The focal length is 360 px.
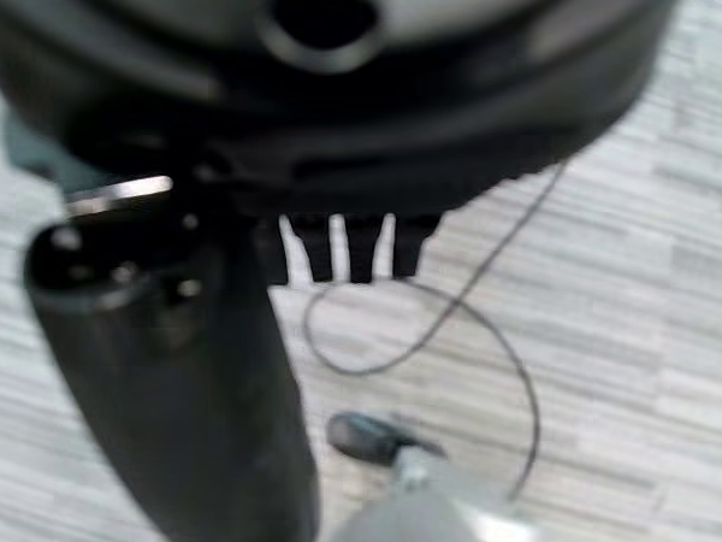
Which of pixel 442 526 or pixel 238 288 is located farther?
pixel 442 526

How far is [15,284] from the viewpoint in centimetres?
57.8

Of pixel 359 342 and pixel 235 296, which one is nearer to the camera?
pixel 235 296

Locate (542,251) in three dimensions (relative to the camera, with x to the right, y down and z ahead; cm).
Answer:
(31.0, -3.4, 62.0)

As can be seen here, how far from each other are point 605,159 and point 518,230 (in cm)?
20.2

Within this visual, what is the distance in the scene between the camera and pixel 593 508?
55.8 centimetres

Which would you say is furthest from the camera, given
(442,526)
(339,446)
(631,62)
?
(339,446)

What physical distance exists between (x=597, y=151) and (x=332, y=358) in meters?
0.585

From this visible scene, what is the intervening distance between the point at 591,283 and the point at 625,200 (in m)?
0.160

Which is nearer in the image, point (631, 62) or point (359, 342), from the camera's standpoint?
point (631, 62)

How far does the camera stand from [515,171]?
6.0cm

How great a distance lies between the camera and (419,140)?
5.2 centimetres

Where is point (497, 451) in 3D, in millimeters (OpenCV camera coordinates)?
(218, 287, 566)

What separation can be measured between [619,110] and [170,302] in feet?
0.245

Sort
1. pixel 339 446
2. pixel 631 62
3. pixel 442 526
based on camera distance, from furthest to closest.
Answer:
1. pixel 339 446
2. pixel 442 526
3. pixel 631 62

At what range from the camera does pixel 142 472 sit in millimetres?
63

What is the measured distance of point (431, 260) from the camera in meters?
0.619

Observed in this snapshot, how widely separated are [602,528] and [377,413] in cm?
39.8

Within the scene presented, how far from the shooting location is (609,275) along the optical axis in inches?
24.13

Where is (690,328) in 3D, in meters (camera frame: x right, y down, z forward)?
(0.552, 0.096, 0.599)

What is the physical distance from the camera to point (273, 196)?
0.205ft

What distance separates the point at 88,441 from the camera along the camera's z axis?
55.3cm

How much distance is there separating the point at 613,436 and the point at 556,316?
0.209 m
